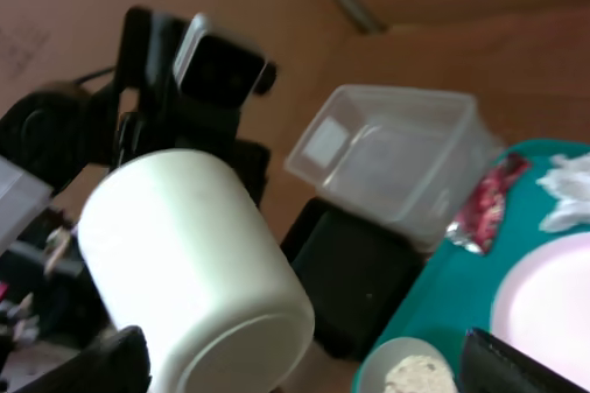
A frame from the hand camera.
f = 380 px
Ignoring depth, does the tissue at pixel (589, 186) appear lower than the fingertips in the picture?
no
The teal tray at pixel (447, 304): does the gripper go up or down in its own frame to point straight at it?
down
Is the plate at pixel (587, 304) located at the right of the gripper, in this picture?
yes
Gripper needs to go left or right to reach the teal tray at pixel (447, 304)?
right
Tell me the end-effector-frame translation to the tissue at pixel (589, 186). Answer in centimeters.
29.0 centimeters right, 6.6 centimeters down and 28.7 centimeters forward
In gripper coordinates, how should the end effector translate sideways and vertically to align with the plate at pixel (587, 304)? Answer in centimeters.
26.8 centimeters right and 15.9 centimeters down
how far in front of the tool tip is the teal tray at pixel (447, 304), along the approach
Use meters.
approx. 0.297 meters
